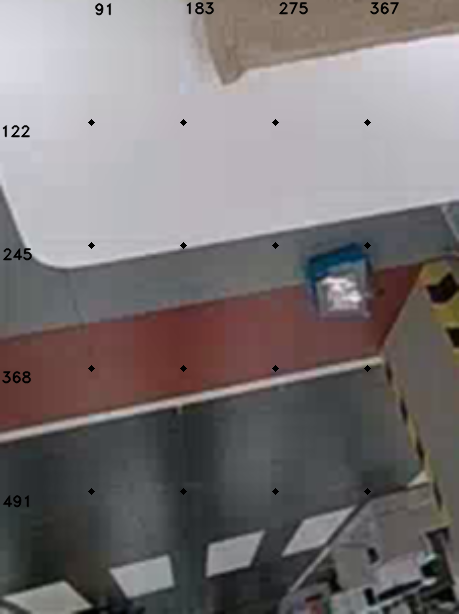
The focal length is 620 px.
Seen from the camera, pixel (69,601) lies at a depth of six hundred ninety-six centimetres.
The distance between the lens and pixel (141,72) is thirty-seven centimetres.
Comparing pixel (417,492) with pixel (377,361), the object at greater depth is pixel (417,492).
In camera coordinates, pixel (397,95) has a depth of forty-three centimetres.
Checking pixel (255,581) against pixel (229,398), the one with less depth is pixel (229,398).
